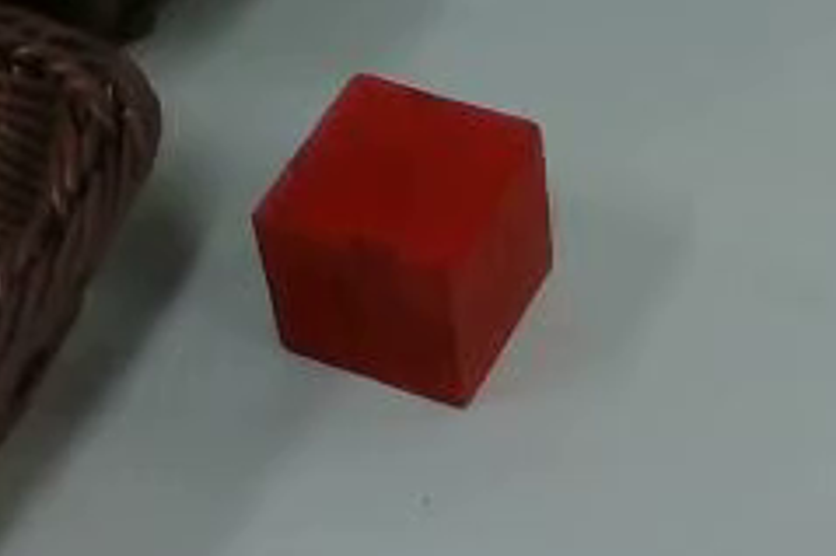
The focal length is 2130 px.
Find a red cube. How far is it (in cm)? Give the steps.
Position in the image: (400, 225)
Edges: (358, 373), (448, 101)
Size in the image = sqrt((448 - 358)^2 + (373 - 101)^2) = 287 px
Actual size: about 6.6 cm
Distance from the camera = focal length * actual size / size in the image = 2130 * 6.6 / 287 = 49.0 cm
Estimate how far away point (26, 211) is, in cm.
49.6
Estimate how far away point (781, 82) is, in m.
0.55
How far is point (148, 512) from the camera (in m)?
0.47
